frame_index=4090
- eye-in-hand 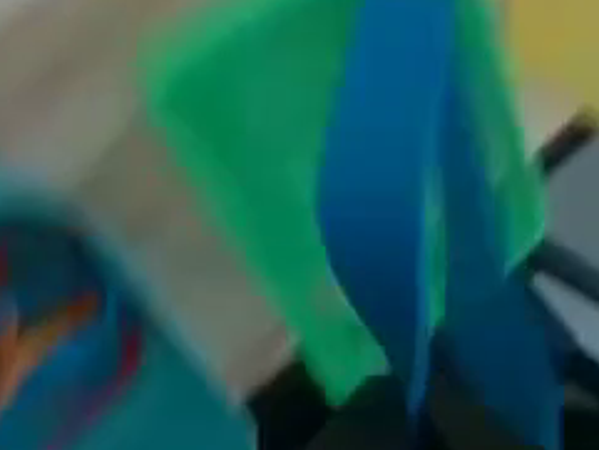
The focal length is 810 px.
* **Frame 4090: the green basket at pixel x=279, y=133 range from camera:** 24.8 centimetres
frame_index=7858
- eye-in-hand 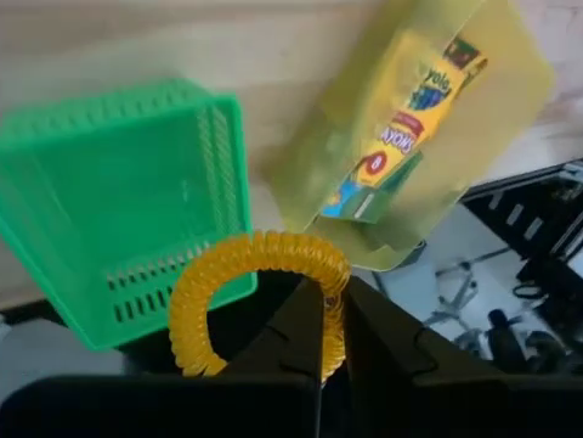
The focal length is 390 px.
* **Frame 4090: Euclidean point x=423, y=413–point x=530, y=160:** 23.7 centimetres
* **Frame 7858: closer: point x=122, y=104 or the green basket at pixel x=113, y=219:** Point x=122, y=104
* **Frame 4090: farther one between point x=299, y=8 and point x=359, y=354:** Point x=359, y=354
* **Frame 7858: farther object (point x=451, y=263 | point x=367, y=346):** Point x=451, y=263
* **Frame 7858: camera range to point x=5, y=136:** 15.6 centimetres
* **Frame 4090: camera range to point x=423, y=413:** 9.1 centimetres
